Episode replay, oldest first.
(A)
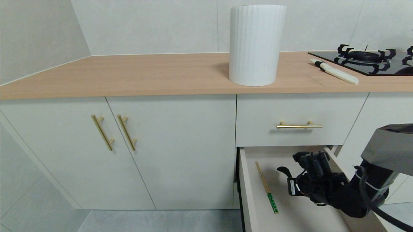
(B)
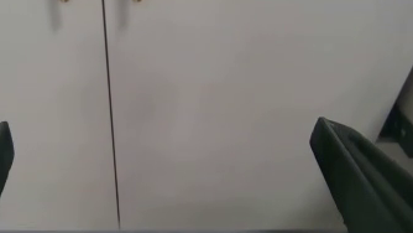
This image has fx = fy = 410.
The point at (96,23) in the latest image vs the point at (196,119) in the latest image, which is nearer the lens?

the point at (96,23) in the latest image

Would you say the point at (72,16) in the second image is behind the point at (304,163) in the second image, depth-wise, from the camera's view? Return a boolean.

false

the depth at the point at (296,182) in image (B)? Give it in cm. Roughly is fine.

~74cm

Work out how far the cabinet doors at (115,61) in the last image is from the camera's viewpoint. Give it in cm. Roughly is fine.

~54cm

